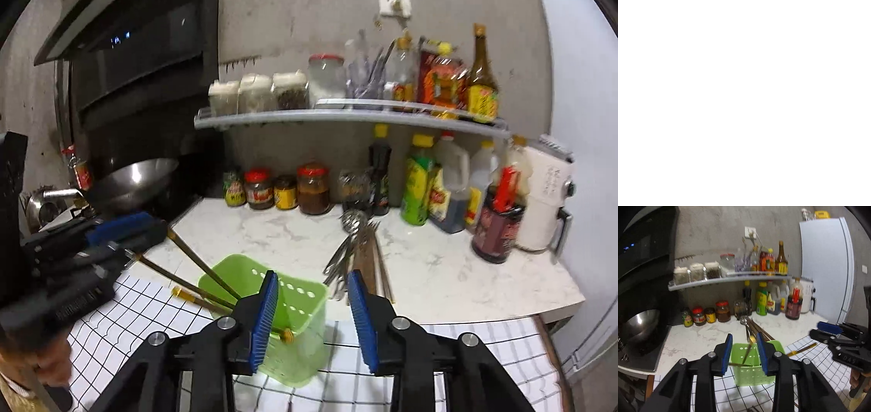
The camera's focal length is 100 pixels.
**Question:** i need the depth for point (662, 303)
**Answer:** about 0.478 metres

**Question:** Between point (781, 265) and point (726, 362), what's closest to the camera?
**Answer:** point (726, 362)

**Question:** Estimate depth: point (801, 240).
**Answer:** about 0.629 metres

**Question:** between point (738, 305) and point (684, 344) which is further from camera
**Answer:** point (738, 305)

